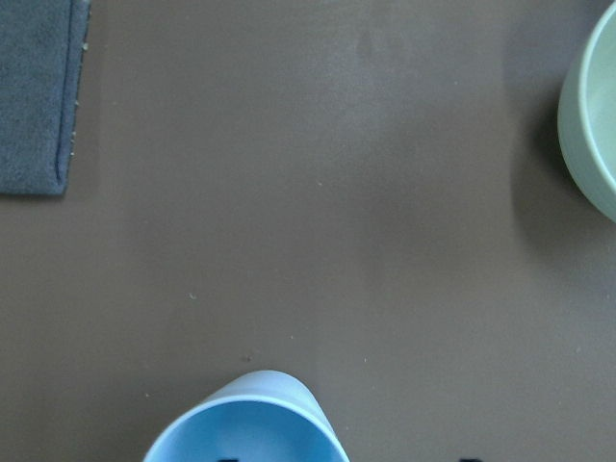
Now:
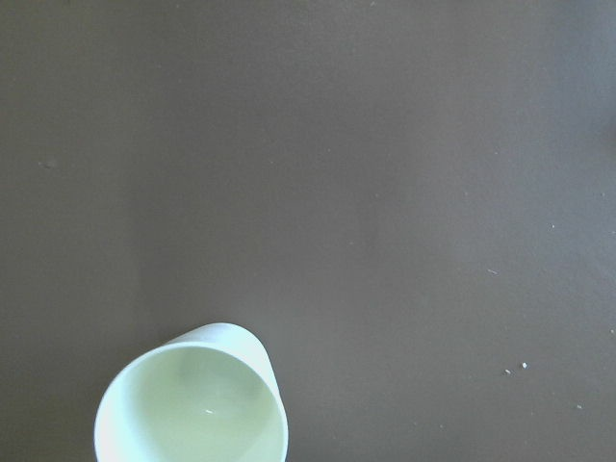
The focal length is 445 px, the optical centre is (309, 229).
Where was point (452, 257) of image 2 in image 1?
out of view
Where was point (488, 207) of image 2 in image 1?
out of view
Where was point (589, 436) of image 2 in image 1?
out of view
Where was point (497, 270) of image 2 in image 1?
out of view
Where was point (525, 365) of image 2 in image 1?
out of view
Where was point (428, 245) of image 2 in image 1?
out of view
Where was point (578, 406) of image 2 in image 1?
out of view
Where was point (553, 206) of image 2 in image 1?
out of view
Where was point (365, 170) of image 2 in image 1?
out of view
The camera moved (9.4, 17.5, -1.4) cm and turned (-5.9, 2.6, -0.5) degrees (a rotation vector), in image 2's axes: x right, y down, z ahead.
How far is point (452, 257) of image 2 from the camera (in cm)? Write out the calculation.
Same point in image 1: out of view, so can't triangulate
Estimated depth: about 26.9 cm
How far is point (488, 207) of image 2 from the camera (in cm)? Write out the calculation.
Same point in image 1: out of view, so can't triangulate
Estimated depth: about 27.0 cm
